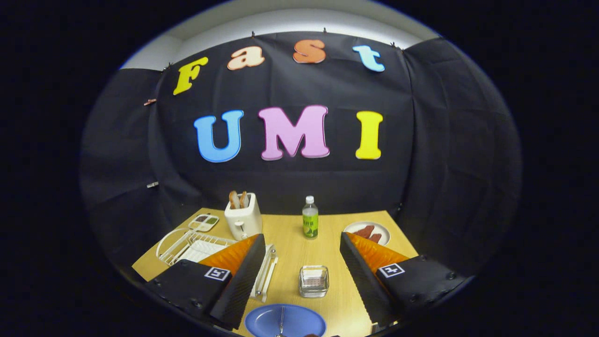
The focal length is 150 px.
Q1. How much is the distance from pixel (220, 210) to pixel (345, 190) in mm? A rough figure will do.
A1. Straight line: 735 mm.

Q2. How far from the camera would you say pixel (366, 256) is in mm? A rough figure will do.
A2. Estimated at 92 mm.

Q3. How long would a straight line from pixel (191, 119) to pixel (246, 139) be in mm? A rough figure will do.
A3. 410 mm or so.

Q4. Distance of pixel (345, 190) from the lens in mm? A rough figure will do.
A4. Approximately 811 mm.

